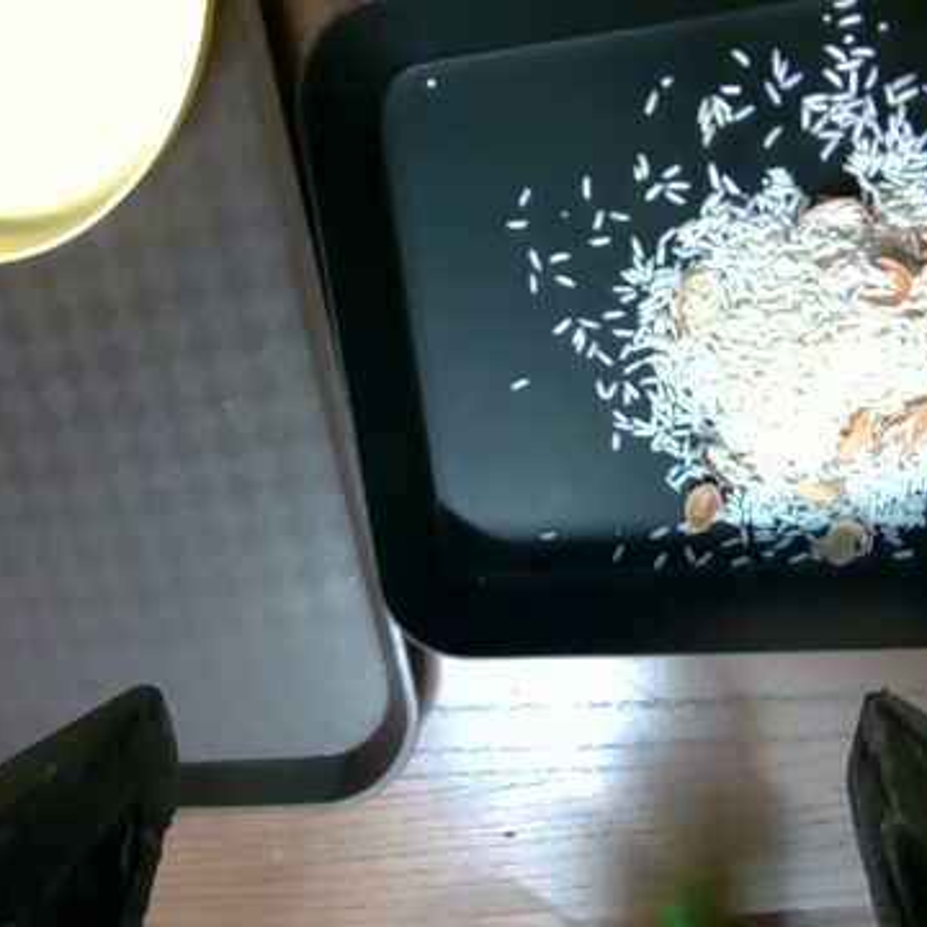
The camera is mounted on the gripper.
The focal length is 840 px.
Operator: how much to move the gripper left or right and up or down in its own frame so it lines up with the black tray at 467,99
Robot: left by 0.5 in; up by 2.6 in
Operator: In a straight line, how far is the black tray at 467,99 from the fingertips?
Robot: 8.2 in
